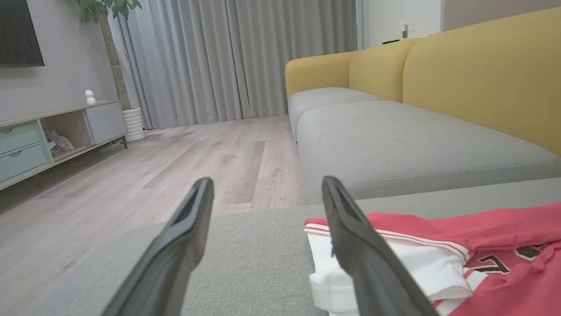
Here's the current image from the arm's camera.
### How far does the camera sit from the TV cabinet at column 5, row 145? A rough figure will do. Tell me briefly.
About 1.5 m.

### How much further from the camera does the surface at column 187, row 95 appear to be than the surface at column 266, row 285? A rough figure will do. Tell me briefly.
Just about 3.3 m.

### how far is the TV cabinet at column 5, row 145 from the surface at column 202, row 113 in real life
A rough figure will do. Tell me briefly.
Straight line: 2.3 m.

